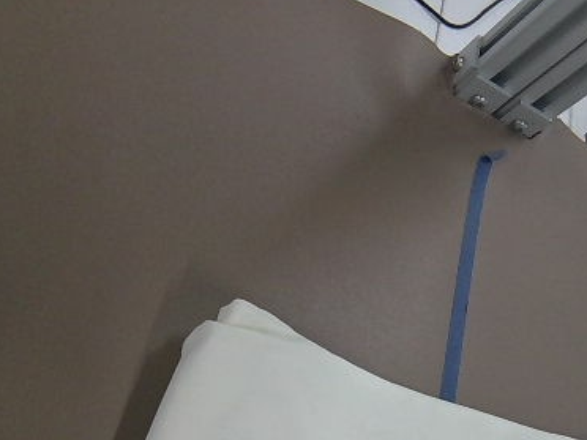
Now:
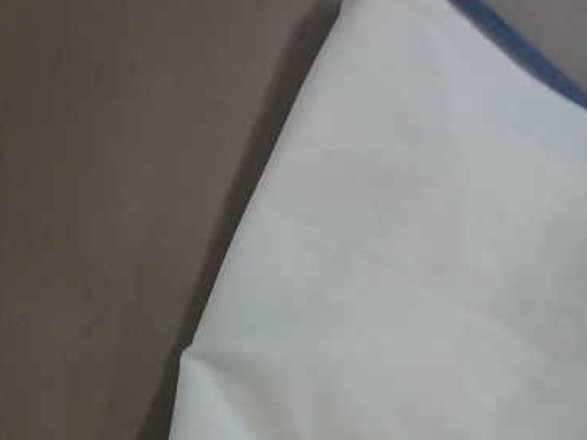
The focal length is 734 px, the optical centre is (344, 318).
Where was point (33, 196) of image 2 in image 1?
out of view
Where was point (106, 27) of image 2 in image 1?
out of view
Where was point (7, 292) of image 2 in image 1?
out of view
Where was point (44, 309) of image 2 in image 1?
out of view
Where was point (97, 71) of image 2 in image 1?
out of view
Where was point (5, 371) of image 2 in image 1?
out of view
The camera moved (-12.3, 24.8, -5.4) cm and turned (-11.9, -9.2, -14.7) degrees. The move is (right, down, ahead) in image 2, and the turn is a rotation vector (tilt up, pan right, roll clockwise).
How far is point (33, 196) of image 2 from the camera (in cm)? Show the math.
In image 1: out of view, so can't triangulate
Depth by eye ≈ 28.5 cm
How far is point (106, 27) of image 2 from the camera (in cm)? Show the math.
In image 1: out of view, so can't triangulate
Depth by eye ≈ 29.4 cm
